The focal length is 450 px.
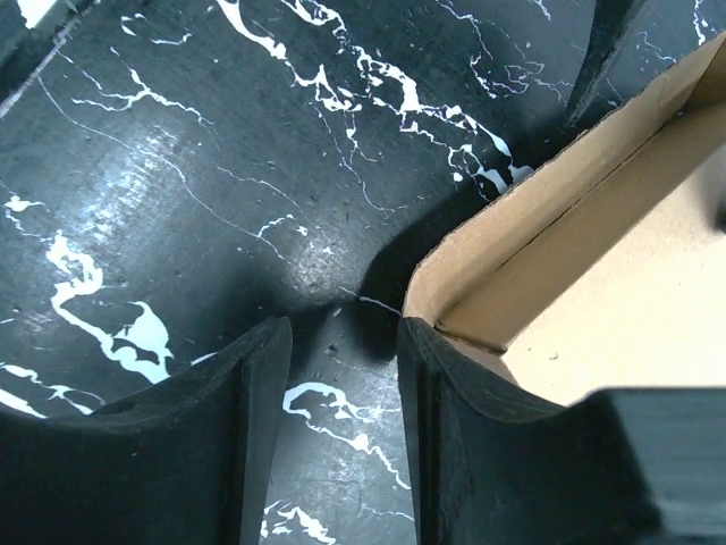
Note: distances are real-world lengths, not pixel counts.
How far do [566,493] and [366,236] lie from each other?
0.493 ft

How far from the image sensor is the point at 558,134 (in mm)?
212

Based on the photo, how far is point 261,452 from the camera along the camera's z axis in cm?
11.5

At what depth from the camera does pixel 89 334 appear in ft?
0.52

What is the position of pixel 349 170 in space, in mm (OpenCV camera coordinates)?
(-6, -43, 183)

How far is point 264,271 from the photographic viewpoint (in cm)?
17.5

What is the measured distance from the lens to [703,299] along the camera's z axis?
0.17 m

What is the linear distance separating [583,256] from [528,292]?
0.03 meters

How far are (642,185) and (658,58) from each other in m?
0.09

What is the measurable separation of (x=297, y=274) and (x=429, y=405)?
0.302 feet

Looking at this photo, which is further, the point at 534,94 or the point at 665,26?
the point at 665,26

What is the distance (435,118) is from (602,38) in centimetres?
6.7

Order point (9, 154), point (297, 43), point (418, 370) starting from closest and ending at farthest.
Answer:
1. point (418, 370)
2. point (9, 154)
3. point (297, 43)

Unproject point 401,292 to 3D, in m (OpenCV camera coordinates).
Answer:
(0.016, 0.007, 0.193)

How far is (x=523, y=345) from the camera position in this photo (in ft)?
0.50

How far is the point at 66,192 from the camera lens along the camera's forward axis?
0.15 m

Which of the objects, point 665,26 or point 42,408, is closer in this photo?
point 42,408

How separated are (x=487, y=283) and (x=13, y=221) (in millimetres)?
177

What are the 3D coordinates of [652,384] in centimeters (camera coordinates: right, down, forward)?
(11.1, 4.1, 16.9)

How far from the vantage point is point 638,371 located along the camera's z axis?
0.17m

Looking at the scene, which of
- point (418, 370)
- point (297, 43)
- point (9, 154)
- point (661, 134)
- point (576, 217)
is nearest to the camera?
point (418, 370)

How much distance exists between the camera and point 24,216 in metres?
0.15

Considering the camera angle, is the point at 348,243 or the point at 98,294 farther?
the point at 348,243
